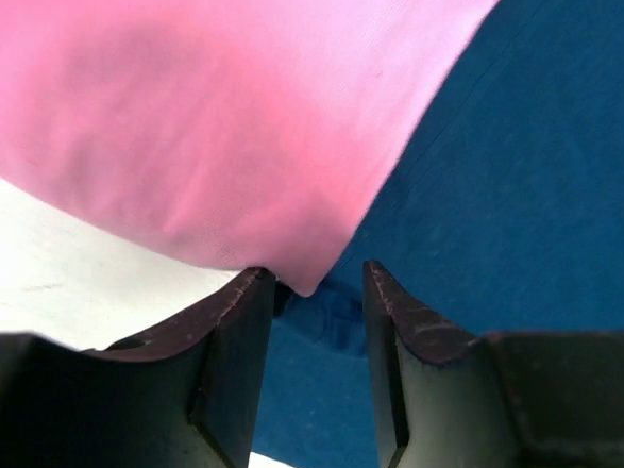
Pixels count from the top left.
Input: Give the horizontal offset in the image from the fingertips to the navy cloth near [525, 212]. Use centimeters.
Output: Right by 9.8 centimeters.
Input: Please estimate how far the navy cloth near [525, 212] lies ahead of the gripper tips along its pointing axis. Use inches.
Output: About 1.9 inches.
